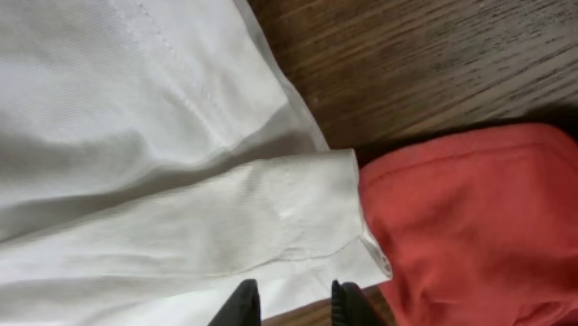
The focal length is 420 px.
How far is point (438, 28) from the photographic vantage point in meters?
0.127

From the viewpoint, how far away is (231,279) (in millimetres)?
144

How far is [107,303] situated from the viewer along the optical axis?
0.479 ft

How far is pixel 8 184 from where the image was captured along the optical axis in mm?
121

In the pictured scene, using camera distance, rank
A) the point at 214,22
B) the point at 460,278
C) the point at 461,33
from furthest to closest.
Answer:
the point at 460,278 > the point at 461,33 > the point at 214,22

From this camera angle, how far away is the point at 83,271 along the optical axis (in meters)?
0.139

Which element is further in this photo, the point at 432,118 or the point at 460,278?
the point at 460,278

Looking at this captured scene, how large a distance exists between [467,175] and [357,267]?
57mm

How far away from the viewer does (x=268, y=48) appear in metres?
0.119

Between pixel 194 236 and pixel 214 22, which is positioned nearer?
pixel 214 22

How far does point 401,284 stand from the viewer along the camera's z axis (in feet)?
0.616

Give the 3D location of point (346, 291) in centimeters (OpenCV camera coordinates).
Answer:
(1.2, 2.6, 8.5)

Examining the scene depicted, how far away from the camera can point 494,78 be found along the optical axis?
0.456 ft

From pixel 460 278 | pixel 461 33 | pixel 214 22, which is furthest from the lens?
pixel 460 278

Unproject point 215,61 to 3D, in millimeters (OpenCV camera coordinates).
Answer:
(-19, -27, 111)

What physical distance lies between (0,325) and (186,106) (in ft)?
0.354

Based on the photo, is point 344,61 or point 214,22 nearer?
point 214,22

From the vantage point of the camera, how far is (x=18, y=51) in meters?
0.103

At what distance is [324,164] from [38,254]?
0.091m

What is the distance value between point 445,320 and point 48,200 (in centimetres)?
18.0

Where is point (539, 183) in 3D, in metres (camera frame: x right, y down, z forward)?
(0.101, 0.008, 0.165)

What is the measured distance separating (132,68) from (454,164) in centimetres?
11.4

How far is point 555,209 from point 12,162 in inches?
7.69
